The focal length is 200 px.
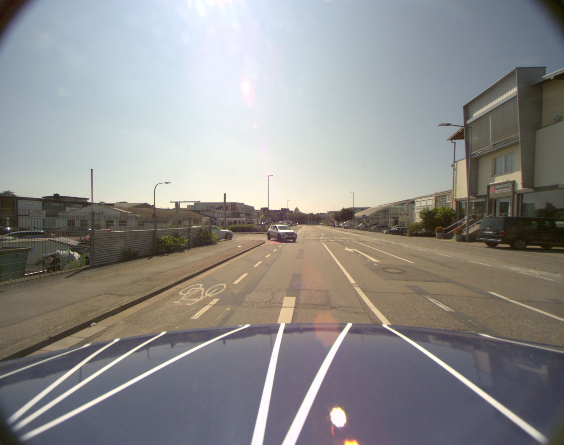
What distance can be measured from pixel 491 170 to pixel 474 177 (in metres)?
1.41

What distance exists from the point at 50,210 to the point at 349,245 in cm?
6823

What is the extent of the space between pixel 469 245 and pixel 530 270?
30.2 feet

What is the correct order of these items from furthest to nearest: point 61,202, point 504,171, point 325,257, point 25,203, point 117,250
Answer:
point 61,202 → point 25,203 → point 504,171 → point 325,257 → point 117,250

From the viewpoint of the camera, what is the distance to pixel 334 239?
21702mm

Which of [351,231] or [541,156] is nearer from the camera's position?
[541,156]

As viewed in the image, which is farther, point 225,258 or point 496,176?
point 496,176

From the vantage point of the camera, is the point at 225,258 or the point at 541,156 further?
the point at 541,156

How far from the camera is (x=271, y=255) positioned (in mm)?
10448

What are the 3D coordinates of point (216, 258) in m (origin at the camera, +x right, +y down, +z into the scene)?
(-3.07, 1.57, 9.09)

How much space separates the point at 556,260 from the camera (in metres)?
9.76

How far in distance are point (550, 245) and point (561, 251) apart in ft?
2.09

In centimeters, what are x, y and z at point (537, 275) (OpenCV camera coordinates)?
(948, 188, 738)

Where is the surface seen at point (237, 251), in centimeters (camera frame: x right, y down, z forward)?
(-259, 153, 1126)

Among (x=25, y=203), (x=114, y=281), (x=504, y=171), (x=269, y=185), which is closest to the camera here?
(x=114, y=281)

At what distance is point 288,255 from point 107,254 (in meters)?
7.65

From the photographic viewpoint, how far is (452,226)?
22624 millimetres

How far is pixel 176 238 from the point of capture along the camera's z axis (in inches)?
389

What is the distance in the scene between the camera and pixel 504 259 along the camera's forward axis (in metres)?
10.1

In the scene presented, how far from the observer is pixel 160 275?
619cm

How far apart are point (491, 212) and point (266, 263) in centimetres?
2186

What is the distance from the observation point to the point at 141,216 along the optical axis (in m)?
38.2

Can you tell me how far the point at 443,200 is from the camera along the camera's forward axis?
42.2 m
